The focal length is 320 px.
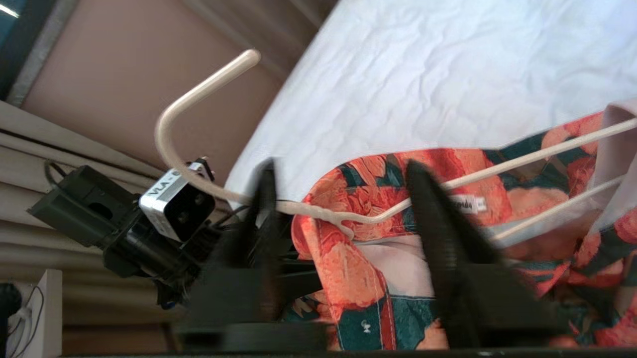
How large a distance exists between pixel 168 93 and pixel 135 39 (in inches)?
9.13

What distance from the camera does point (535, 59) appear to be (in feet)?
1.675

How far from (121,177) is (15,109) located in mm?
361

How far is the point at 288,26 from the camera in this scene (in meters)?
1.542

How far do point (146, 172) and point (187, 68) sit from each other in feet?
1.557

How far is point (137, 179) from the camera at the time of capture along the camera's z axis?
1.247 metres

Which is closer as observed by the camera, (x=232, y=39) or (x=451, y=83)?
(x=451, y=83)

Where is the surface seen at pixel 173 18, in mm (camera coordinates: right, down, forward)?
(-578, -639, 1257)

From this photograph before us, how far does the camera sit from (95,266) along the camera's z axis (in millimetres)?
1263

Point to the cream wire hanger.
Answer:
(349, 216)

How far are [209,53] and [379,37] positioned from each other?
0.912 metres

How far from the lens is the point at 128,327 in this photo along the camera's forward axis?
1.426 meters

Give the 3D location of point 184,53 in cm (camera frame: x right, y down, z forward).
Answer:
(-56.8, -52.6, 133.3)

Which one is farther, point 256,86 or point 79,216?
point 256,86

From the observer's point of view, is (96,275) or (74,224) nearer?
(74,224)

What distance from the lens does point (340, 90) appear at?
0.776 metres

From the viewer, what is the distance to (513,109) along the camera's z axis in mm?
502

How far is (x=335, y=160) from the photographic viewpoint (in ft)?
2.311
